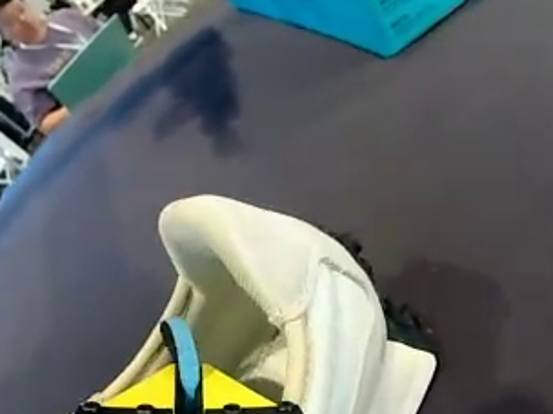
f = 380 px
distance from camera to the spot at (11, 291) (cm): 40.8
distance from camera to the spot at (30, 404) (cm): 25.8
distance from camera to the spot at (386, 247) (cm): 20.0
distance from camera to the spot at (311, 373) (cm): 9.3
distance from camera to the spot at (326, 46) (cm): 34.9
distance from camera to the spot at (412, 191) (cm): 21.2
